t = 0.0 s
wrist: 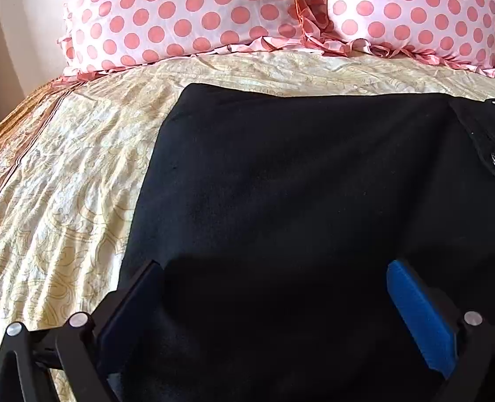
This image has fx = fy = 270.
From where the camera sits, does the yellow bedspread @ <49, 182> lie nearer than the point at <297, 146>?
no
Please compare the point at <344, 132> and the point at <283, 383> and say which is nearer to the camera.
the point at <283, 383>
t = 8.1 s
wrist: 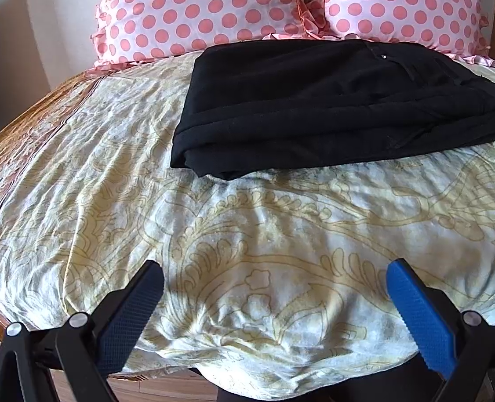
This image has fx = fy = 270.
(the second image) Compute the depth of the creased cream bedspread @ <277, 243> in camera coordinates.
0.133 m
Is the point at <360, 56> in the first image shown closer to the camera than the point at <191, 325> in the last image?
no
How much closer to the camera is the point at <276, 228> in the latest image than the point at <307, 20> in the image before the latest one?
0.199 m
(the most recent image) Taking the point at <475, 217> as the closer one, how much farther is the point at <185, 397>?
0.542 m
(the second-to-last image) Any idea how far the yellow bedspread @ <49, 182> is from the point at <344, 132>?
0.250 m
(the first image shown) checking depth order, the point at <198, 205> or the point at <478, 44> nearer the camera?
the point at <198, 205>
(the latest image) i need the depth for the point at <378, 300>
0.105 m
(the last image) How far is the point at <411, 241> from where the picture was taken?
0.121 m
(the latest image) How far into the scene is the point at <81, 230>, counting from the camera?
0.151 m
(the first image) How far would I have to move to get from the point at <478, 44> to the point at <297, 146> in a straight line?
0.473 m
